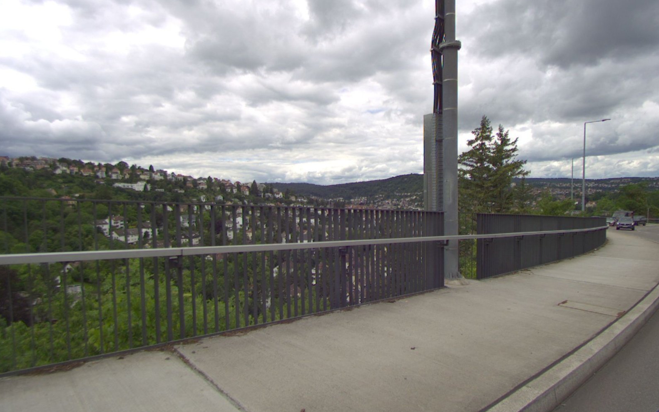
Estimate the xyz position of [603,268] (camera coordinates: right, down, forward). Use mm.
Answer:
(6958, 1522, 10487)

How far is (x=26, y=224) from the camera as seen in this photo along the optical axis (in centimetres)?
314

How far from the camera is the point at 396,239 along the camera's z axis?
5.92 metres

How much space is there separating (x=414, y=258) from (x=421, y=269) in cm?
29

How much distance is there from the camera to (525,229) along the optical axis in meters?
9.70

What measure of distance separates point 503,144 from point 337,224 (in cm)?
3602

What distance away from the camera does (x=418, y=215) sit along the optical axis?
6589 mm

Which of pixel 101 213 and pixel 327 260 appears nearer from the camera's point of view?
pixel 101 213

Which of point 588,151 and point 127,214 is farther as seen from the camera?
point 588,151

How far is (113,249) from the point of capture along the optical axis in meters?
3.39

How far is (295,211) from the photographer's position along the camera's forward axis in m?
4.83

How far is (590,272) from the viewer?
9.55 metres

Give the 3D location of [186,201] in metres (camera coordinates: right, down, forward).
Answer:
(-1.37, -0.04, 3.95)

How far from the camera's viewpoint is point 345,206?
5456mm

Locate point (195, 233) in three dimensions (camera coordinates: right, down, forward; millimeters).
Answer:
(-1277, 256, 3928)

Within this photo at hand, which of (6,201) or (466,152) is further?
(466,152)

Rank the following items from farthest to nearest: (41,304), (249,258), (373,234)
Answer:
(41,304)
(373,234)
(249,258)

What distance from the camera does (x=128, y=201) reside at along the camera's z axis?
11.7 feet

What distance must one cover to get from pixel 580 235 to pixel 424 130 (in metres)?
9.24

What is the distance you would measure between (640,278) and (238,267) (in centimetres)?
913

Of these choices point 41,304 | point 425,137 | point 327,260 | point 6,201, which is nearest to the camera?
point 6,201

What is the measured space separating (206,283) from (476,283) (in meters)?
7.40

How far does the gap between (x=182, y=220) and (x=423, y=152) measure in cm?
545
